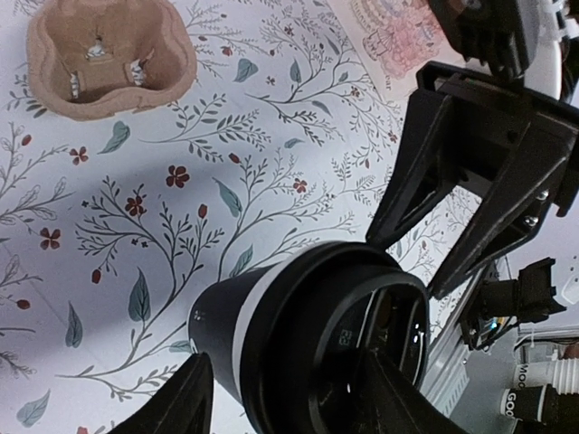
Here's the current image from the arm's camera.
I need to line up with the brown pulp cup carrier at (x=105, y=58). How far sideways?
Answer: Relative to the jaws, the side-to-side position of the brown pulp cup carrier at (x=105, y=58) is 13.0 cm left.
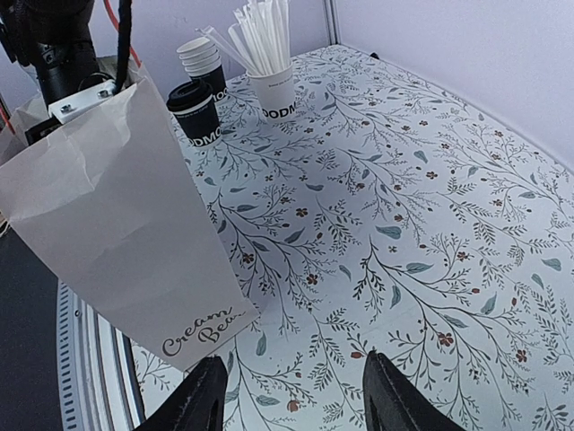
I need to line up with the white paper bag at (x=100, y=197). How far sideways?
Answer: Relative to the jaws, the side-to-side position of the white paper bag at (x=100, y=197) is 10.8 cm left.
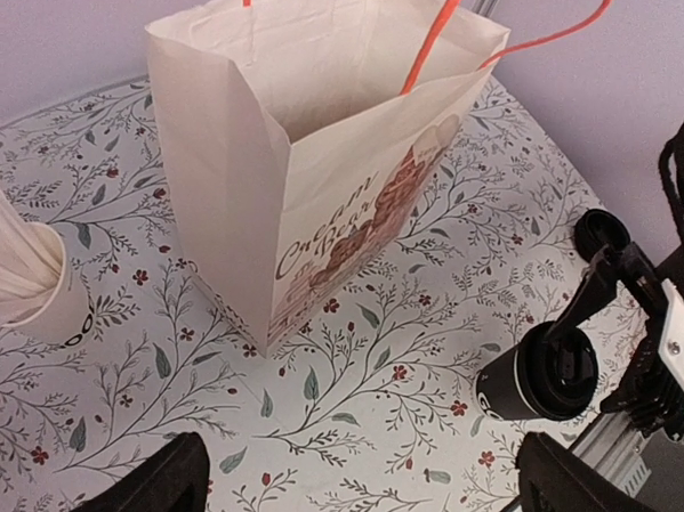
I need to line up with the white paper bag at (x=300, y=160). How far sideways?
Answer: Relative to the jaws, the side-to-side position of the white paper bag at (x=300, y=160) is 2.2 cm left.
